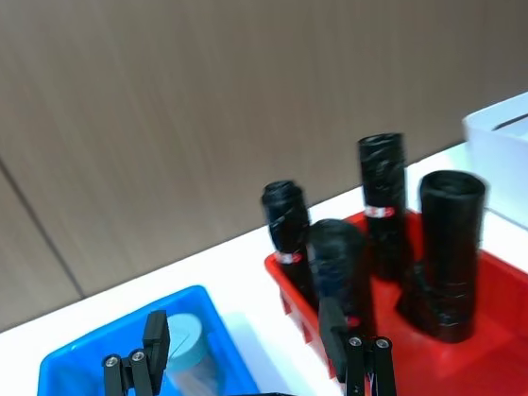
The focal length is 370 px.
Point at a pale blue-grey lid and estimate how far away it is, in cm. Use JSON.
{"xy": [187, 351], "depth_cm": 31.0}
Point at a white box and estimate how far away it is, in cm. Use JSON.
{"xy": [508, 144], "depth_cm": 41.4}
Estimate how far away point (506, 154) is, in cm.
42.2
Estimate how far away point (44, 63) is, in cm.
42.0
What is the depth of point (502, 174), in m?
0.44
